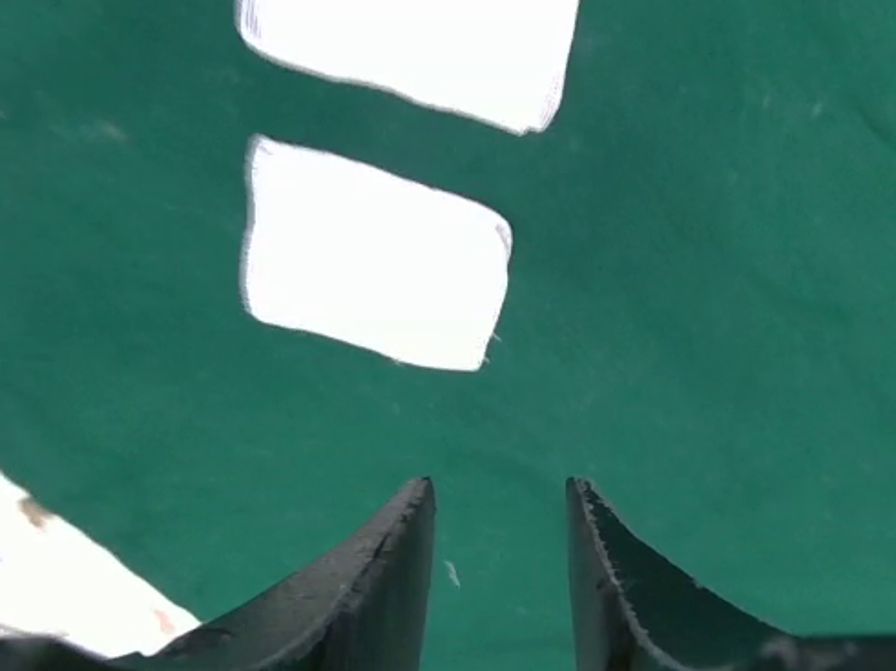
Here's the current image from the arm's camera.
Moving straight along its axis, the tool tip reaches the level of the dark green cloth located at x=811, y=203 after 7 centimeters.
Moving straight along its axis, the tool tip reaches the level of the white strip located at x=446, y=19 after 8 centimeters.
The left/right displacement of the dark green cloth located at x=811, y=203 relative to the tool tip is 8 centimeters right.
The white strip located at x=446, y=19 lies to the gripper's left.
